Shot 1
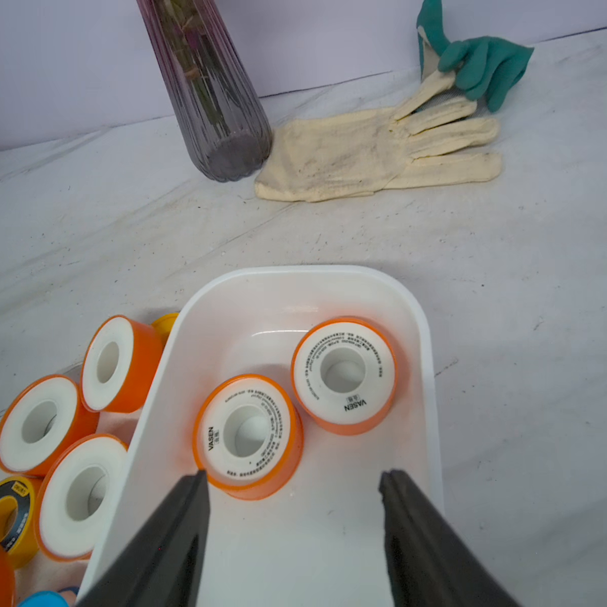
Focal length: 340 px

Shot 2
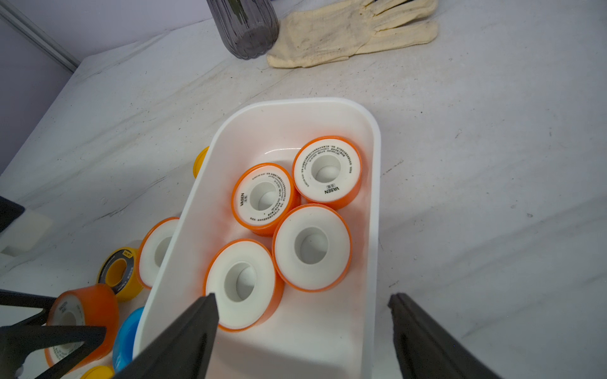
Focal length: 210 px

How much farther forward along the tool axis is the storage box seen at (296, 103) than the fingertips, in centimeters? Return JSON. {"estimate_cm": 16.3}
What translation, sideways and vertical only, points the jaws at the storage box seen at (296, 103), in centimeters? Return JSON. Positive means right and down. {"right_cm": -0.6, "down_cm": -6.1}
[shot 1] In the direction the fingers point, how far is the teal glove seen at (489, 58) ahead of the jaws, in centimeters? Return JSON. {"estimate_cm": 33.9}
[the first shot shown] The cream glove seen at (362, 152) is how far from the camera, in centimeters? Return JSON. {"estimate_cm": 36.8}
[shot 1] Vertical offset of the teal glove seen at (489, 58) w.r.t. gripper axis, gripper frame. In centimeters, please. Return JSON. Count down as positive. {"down_cm": -13.4}
